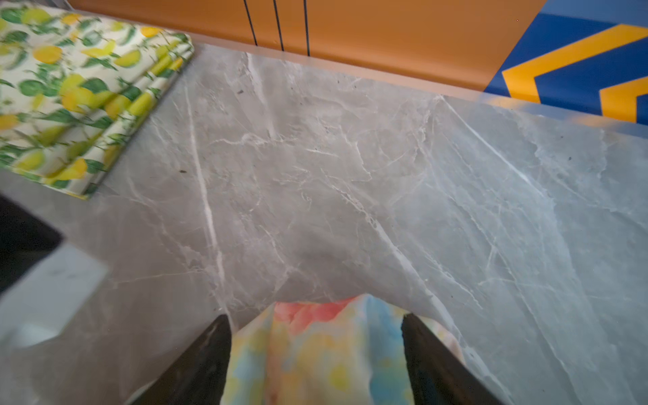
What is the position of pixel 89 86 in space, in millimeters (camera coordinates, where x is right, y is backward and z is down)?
(-191, -190, -86)

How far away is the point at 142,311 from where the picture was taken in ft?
0.51

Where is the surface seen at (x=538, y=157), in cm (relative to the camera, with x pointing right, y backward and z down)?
(18.4, -18.7, -3.0)

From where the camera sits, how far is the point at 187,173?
0.648ft

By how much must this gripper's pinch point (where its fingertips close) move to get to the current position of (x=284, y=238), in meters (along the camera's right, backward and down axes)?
(-0.023, -0.076, -0.021)

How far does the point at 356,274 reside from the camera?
158 millimetres

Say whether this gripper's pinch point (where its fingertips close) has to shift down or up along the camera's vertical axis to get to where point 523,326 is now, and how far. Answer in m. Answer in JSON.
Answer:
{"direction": "down", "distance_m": 0.025}

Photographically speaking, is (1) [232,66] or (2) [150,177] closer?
(2) [150,177]

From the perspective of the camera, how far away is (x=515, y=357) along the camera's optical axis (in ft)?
0.44

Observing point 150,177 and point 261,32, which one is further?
point 261,32

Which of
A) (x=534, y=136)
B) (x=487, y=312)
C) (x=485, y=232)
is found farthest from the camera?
(x=534, y=136)

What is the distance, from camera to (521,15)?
18.7 cm

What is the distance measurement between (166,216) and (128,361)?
0.301 ft

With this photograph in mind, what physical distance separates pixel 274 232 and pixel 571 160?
24.6 centimetres

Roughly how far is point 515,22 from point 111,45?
38.0 cm

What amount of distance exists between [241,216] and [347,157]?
0.324ft

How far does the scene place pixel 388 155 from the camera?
195mm

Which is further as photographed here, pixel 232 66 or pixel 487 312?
pixel 232 66

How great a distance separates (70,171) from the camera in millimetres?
182

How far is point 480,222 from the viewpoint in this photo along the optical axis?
0.17 meters

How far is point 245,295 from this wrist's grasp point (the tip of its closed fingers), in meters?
0.08

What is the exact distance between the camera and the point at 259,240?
0.560 ft

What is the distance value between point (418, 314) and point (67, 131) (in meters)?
0.29

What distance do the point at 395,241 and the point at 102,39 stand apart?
0.34 meters

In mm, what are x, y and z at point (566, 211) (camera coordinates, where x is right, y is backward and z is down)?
(185, -168, 11)

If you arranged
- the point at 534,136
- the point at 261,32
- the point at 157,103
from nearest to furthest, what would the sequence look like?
the point at 534,136 < the point at 157,103 < the point at 261,32

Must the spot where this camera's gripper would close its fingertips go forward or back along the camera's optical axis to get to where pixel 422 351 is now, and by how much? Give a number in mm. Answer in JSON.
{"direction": "back", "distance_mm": 18}
